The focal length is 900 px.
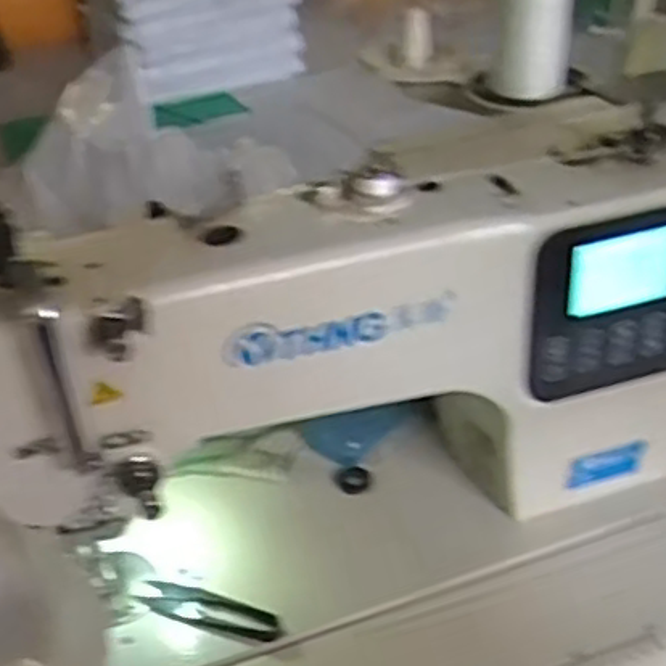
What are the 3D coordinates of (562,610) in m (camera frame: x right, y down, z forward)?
(0.141, 0.170, 0.536)

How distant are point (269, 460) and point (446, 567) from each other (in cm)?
14.7

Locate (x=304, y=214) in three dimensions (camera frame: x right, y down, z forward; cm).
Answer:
(-1.5, -5.8, 48.2)

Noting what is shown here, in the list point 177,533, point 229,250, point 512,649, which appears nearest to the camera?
point 229,250

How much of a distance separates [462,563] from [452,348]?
176 millimetres

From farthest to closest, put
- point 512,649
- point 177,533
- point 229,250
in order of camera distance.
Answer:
point 177,533
point 512,649
point 229,250

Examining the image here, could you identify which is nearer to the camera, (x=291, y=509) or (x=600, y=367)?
(x=600, y=367)

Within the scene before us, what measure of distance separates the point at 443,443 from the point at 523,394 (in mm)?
145

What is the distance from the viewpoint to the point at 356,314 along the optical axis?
18.77 inches

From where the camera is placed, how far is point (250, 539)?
58.6cm

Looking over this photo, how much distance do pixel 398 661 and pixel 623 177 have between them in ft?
0.97

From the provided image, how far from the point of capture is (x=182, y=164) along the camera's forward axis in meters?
1.82

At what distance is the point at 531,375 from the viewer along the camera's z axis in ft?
1.71

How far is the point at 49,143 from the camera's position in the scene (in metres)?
2.04

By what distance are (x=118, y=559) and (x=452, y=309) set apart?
0.28 metres

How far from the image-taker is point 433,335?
496 millimetres

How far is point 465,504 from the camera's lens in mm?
614

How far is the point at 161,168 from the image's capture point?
1814 millimetres

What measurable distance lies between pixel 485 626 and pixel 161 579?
0.21m

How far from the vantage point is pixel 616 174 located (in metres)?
0.51

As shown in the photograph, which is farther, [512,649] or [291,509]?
[291,509]

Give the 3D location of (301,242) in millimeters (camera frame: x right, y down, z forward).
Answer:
(-16, -43, 470)
